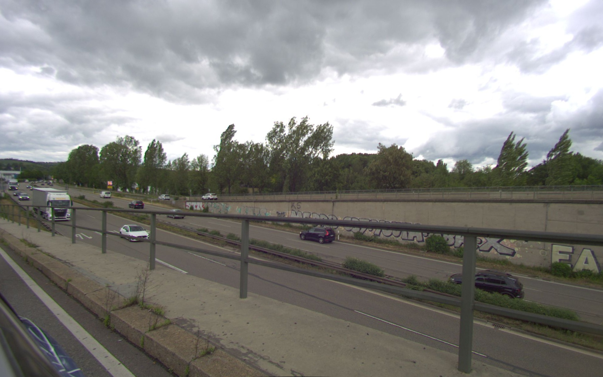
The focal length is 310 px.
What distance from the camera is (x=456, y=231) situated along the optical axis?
3098 cm

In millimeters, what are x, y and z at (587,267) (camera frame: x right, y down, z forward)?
(22897, 6105, 24664)

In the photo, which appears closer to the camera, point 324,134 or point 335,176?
point 335,176

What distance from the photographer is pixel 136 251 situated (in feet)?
92.5

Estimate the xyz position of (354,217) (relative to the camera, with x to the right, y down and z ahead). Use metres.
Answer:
(7.07, 3.61, 38.78)

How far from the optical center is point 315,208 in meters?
42.9

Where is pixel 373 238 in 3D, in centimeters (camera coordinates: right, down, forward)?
(903, 588, 3688)

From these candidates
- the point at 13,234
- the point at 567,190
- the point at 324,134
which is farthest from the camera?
the point at 324,134

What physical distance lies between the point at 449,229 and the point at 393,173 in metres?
14.9

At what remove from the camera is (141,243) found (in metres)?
31.9

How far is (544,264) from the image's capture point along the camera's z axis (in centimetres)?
2640

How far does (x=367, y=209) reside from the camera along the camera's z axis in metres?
37.6

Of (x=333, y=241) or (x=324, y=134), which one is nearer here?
(x=333, y=241)

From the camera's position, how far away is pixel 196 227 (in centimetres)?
4526

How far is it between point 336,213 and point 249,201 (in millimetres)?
18122

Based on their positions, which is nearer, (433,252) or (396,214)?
(433,252)

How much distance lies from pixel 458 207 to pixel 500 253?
524 cm

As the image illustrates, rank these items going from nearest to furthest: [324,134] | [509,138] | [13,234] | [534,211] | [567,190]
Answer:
1. [13,234]
2. [534,211]
3. [567,190]
4. [509,138]
5. [324,134]

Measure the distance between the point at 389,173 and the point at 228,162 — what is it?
34.4 m

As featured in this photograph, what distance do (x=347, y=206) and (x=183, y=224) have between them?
2487cm

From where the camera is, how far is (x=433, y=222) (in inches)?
1278

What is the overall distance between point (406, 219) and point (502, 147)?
1537 centimetres

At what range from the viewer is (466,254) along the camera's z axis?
29835 millimetres
